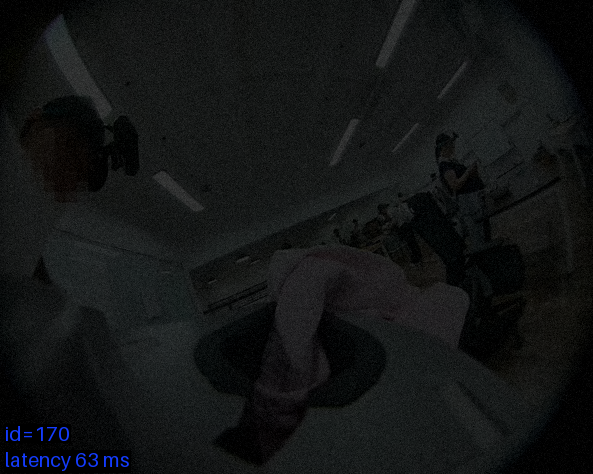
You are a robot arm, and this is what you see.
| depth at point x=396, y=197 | 4.7 meters. |
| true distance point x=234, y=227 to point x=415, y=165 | 6.1 meters. |
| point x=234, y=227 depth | 3.5 meters. |
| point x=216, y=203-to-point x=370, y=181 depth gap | 0.9 meters. |
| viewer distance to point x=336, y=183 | 4.3 meters. |
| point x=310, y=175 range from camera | 4.2 meters. |
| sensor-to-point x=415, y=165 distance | 3.5 meters. |
